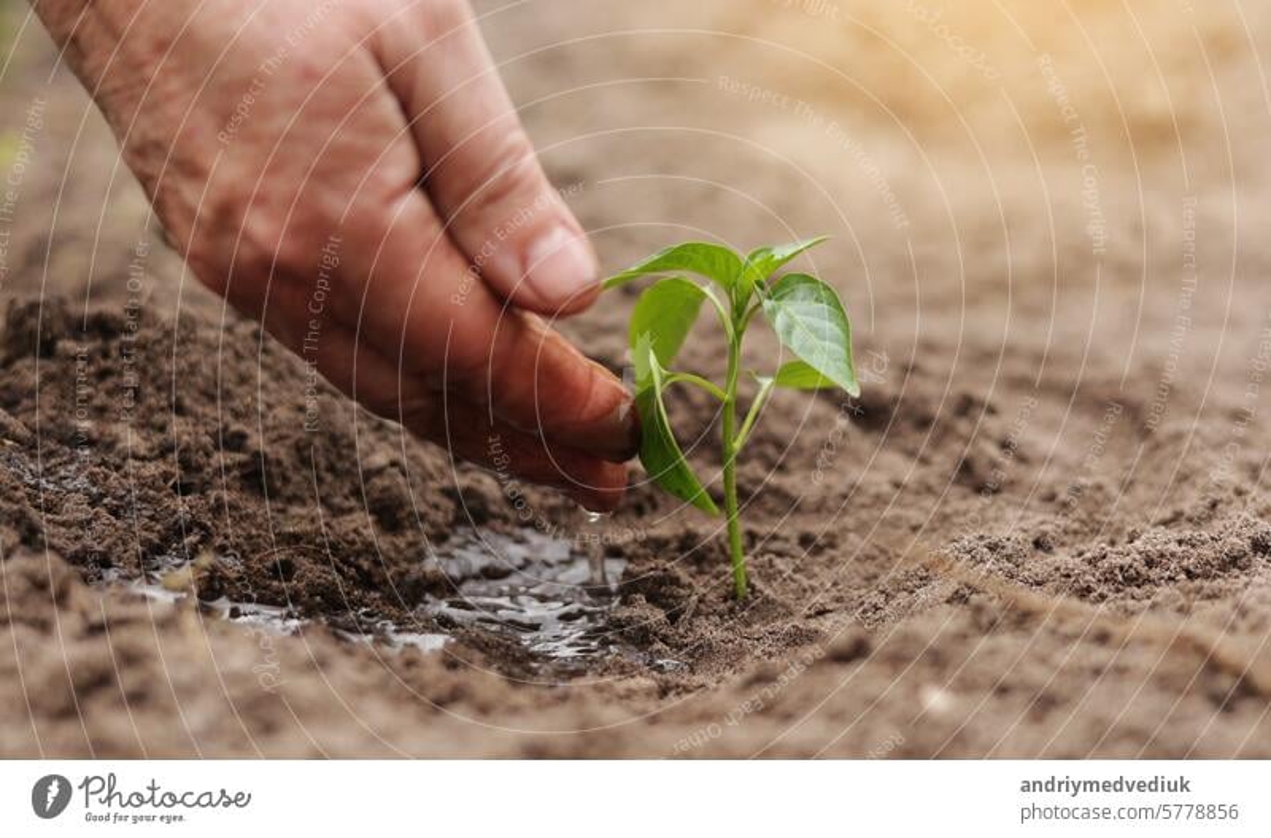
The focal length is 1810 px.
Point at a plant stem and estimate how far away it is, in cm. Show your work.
Location: (733, 468)
Edge pixels: (730, 341), (739, 598)
Apparent size = √((739 − 730)² + (598 − 341)²) = 257 px
True size ≈ 5.6 cm
Depth = focal length × true size / apparent size = 1810 × 5.6 / 257 = 39.4 cm
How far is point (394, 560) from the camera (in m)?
0.418
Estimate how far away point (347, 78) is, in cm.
37.6
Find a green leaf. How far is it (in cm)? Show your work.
Location: (666, 446)
Edge pixels: (649, 350), (703, 511)
Apparent size = √((703 − 649)² + (511 − 350)²) = 170 px
True size ≈ 3.6 cm
Depth = focal length × true size / apparent size = 1810 × 3.6 / 170 = 38.3 cm
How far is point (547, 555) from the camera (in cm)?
44.3
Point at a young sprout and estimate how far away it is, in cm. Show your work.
Location: (734, 310)
Edge pixels: (737, 597), (760, 250)
Apparent size = √((760 − 737)² + (597 − 250)²) = 348 px
True size ≈ 7.3 cm
Depth = focal length × true size / apparent size = 1810 × 7.3 / 348 = 38.0 cm
